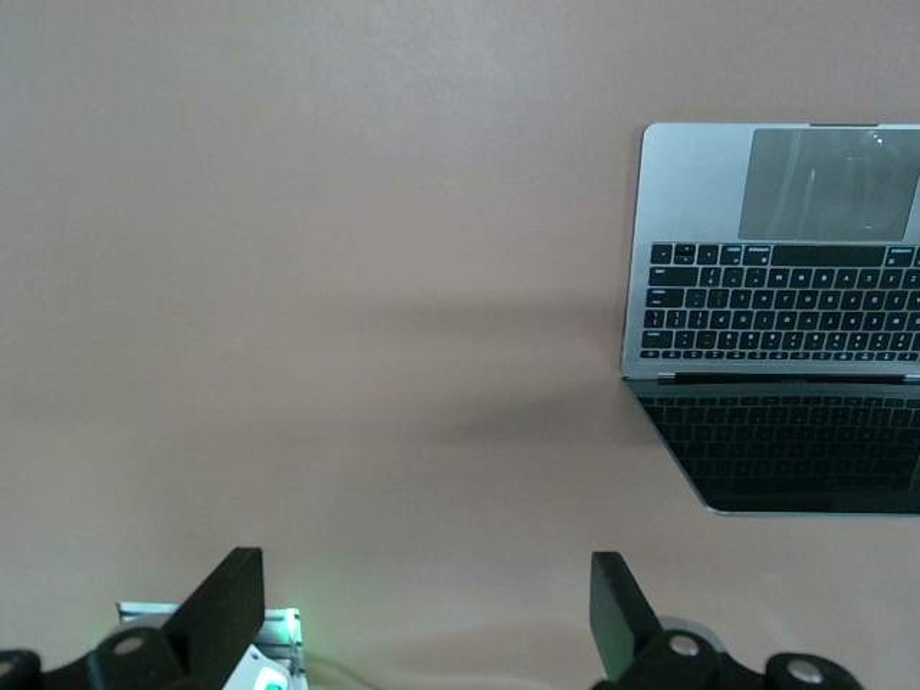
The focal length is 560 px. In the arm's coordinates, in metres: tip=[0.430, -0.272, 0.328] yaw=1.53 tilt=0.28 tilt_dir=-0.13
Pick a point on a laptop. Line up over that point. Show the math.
Laptop: at (771, 362)
Spot straight below the gripper: (460, 287)
Error right in the picture ≈ 0.270 m
Error up in the picture ≈ -0.070 m
Picture right, in the arm's axes = (cos(yaw), sin(yaw)) = (cos(1.53), sin(1.53)) = (0.041, 0.999)
Picture up, in the arm's axes = (-sin(yaw), cos(yaw)) = (-0.999, 0.041)
Move = error right × picture right + error up × picture up = 0.270 × (0.041, 0.999) + (-0.070) × (-0.999, 0.041) = (0.081, 0.267) m
Target = tip + move = (0.430, -0.272) + (0.081, 0.267) = (0.511, -0.005) m
Length of the move = √(0.081² + 0.267²) = 0.279 m
Lined up already (within 0.02 m)? 0.279 ≥ 0.02, so no
